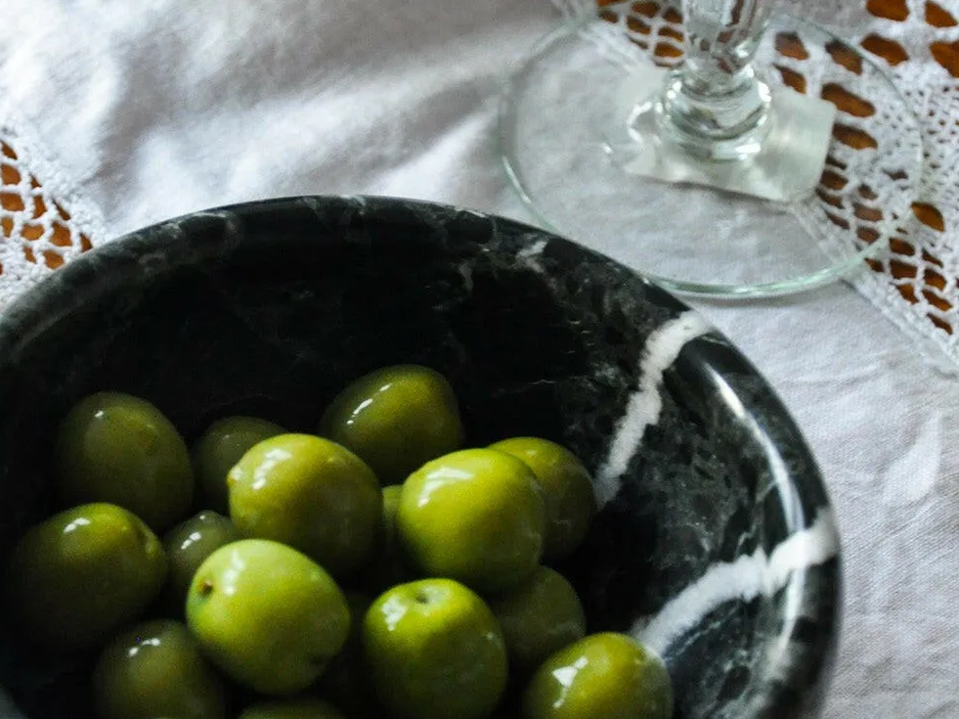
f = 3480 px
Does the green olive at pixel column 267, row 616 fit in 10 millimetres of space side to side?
No.
